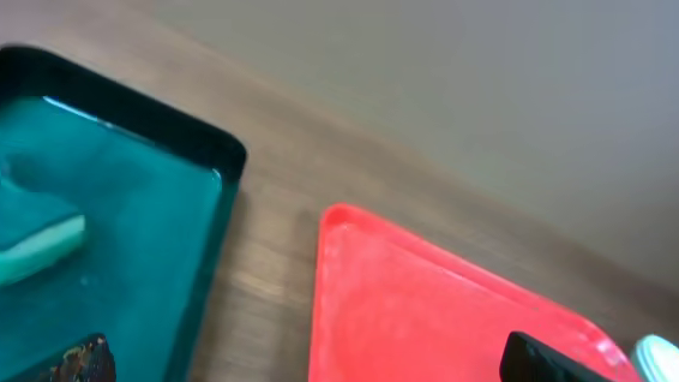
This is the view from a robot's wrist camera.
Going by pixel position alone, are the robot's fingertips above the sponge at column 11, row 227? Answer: No.
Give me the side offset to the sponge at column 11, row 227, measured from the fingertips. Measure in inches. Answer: Left: 5.9 in.
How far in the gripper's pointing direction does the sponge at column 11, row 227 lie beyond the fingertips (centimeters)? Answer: 10.1 cm.
